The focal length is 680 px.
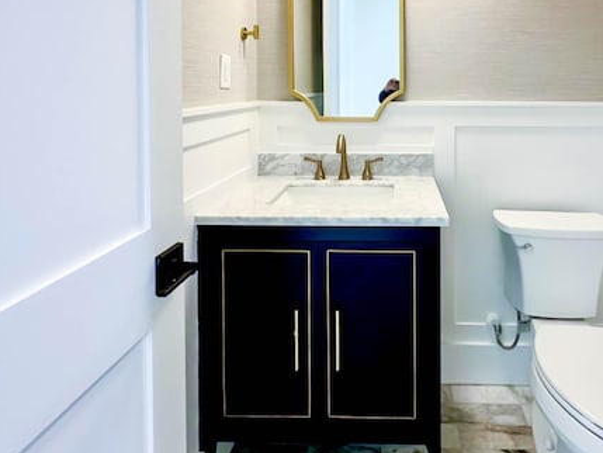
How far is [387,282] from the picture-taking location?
1.85 meters

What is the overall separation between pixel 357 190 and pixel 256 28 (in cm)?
70

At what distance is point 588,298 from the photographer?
2.37 metres

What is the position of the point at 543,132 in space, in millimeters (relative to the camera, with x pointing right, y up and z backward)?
(947, 368, -2662)

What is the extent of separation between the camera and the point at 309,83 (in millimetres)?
2668

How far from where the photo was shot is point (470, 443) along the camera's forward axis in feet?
7.61

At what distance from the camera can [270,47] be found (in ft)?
8.76

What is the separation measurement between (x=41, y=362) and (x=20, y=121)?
0.72 feet

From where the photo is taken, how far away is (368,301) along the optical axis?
1859 mm

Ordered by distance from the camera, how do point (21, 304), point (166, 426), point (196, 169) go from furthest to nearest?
point (196, 169)
point (166, 426)
point (21, 304)

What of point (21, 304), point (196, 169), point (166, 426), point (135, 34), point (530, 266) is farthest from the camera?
point (530, 266)

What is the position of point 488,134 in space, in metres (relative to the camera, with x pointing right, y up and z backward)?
(0.74, 0.36, -2.68)

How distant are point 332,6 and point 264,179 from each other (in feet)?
2.37

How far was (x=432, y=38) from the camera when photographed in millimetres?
2630

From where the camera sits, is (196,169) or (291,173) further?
(291,173)

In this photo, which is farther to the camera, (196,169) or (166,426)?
(196,169)

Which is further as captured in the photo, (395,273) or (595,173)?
(595,173)

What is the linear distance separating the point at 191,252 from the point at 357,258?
448mm

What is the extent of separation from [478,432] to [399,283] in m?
0.85

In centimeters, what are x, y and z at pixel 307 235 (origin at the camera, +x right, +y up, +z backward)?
(2, -2, -185)

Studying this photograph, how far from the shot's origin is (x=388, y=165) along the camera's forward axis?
2.69 metres

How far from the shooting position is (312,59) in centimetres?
265

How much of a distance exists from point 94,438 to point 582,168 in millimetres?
2372
